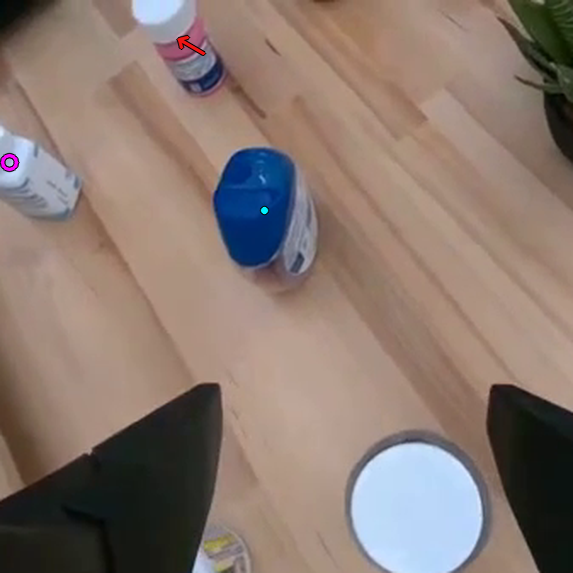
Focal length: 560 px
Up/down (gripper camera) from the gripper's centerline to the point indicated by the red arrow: up
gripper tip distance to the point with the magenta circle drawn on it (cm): 35.4
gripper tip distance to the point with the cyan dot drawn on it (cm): 19.5
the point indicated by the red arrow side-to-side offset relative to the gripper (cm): 9.8 left
